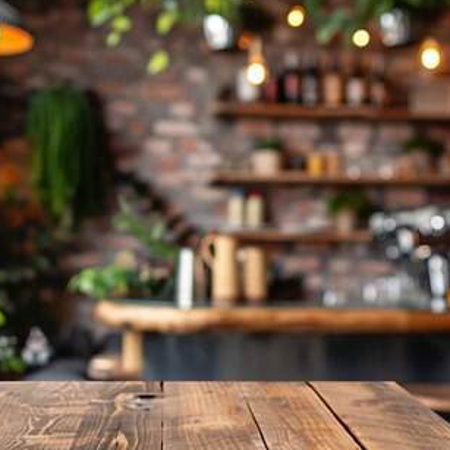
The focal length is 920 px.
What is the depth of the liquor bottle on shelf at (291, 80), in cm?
557.4
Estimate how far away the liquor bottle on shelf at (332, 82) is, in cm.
554.7
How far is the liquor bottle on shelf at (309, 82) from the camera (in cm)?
557.0
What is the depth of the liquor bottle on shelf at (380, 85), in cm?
561.7
